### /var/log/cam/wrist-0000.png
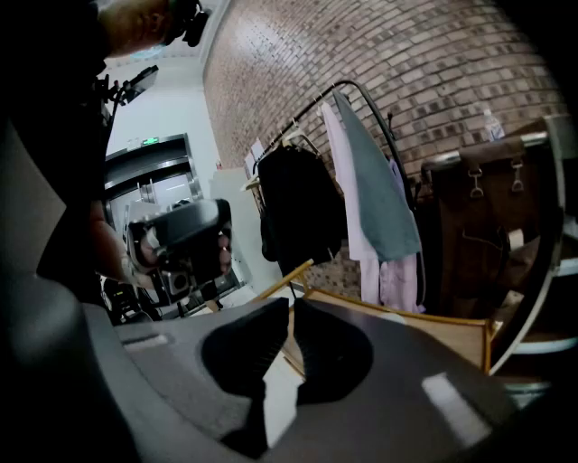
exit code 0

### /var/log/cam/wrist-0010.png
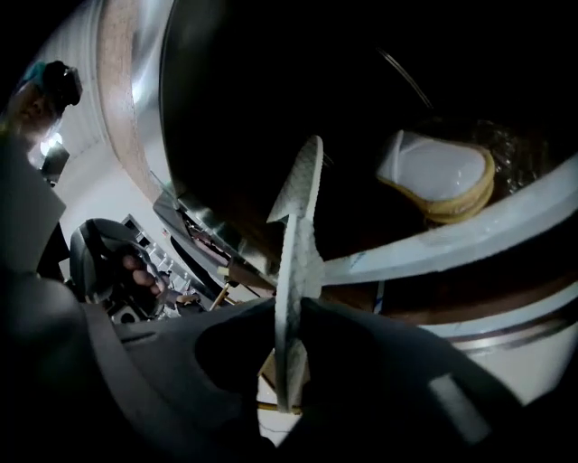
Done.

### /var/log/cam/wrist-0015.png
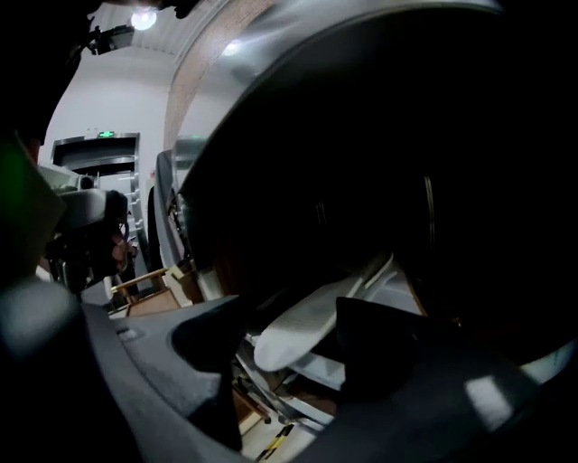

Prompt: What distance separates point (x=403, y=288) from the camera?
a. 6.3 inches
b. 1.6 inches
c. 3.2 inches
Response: a.

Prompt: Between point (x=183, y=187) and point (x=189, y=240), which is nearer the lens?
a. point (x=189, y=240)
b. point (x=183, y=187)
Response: b.

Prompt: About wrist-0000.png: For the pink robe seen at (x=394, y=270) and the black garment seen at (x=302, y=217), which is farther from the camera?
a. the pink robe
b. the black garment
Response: b.

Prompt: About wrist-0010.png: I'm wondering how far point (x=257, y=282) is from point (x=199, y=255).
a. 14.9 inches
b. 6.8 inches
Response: a.

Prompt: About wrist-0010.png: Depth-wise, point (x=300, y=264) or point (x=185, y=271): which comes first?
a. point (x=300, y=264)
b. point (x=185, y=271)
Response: a.

